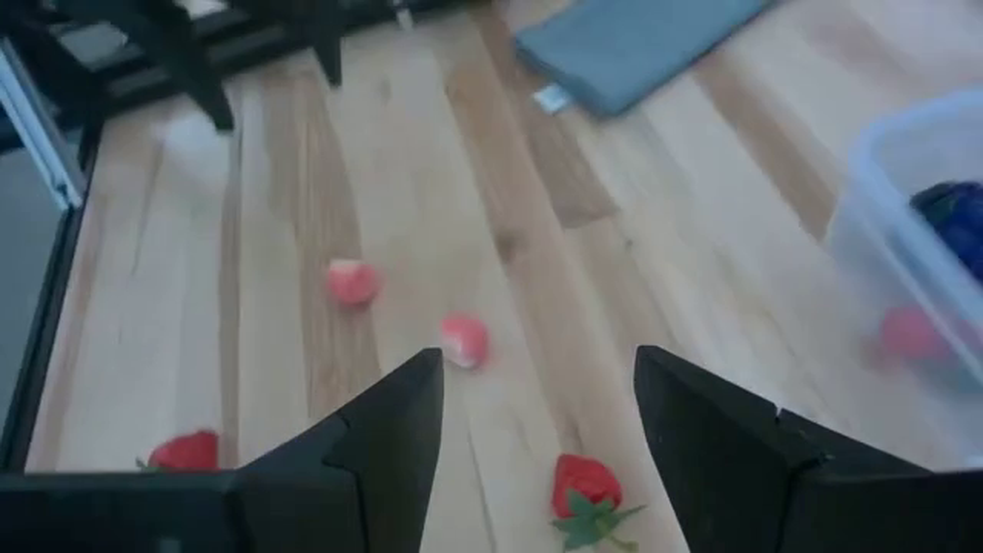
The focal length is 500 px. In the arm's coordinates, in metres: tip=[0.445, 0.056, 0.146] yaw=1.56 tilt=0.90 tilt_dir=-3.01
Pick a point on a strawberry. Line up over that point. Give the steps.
Strawberry: pixel (585, 490)
Spot straight below the gripper: (570, 471)
Offset right in the image ≈ 0.006 m
Offset up in the image ≈ -0.009 m
Image right, in the arm's axes = (cos(yaw), sin(yaw)) = (cos(1.56), sin(1.56)) = (0.011, 1.000)
Image up, in the arm's axes = (-sin(yaw), cos(yaw)) = (-1.000, 0.011)
Move = offset right × image right + offset up × image up = 0.006 × (0.011, 1.000) + (-0.009) × (-1.000, 0.011) = (0.009, 0.006) m
Goal = tip + move = (0.445, 0.056) + (0.009, 0.006) = (0.454, 0.062) m
Distance to move = √(0.009² + 0.006²) = 0.011 m
Lined up already (within 0.02 m)? 0.011 < 0.02, so yes
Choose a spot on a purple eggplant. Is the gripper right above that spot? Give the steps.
Purple eggplant: pixel (949, 208)
Spot straight below the gripper: (570, 471)
Offset right in the image ≈ 0.187 m
Offset up in the image ≈ 0.108 m
Image right, in the arm's axes = (cos(yaw), sin(yaw)) = (cos(1.56), sin(1.56)) = (0.011, 1.000)
Image up, in the arm's axes = (-sin(yaw), cos(yaw)) = (-1.000, 0.011)
Move = offset right × image right + offset up × image up = 0.187 × (0.011, 1.000) + 0.108 × (-1.000, 0.011) = (-0.106, 0.188) m
Goal = tip + move = (0.445, 0.056) + (-0.106, 0.188) = (0.339, 0.244) m
Distance to move = √((-0.106)² + 0.188²) = 0.216 m
Lined up (within 0.02 m)? 0.216 ≥ 0.02, so no
